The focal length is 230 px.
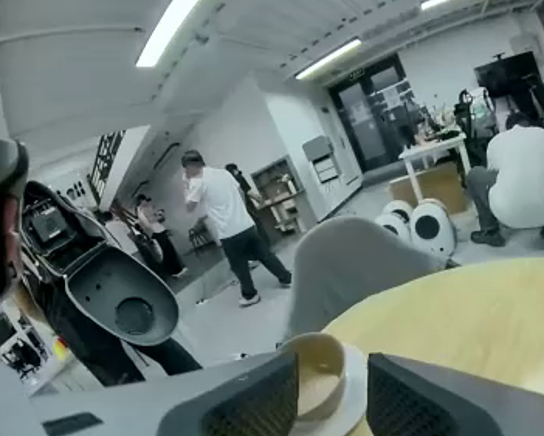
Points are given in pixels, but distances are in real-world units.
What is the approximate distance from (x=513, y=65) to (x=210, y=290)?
21.441 ft

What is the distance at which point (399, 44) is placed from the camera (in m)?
3.638

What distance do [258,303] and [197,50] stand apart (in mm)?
2993

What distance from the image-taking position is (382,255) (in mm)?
611

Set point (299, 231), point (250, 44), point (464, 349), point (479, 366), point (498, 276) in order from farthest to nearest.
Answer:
1. point (299, 231)
2. point (250, 44)
3. point (498, 276)
4. point (464, 349)
5. point (479, 366)

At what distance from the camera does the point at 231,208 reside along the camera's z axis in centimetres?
226.5

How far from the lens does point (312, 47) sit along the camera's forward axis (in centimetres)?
368.3

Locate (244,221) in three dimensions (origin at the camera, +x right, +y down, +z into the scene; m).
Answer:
(-0.270, 0.028, 2.309)

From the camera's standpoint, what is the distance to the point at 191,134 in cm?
499.9

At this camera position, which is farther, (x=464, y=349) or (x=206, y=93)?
(x=206, y=93)

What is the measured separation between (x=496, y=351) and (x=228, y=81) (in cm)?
464.7

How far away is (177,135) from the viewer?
5.118 metres

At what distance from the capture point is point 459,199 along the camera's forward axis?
178.9 centimetres

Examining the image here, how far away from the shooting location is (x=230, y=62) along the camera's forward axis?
3.337m

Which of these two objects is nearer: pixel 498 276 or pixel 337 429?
pixel 337 429

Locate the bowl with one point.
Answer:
(312, 388)

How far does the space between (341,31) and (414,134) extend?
96.58 inches

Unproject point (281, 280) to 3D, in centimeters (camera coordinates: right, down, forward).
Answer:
(8.5, 65.7, 245.7)
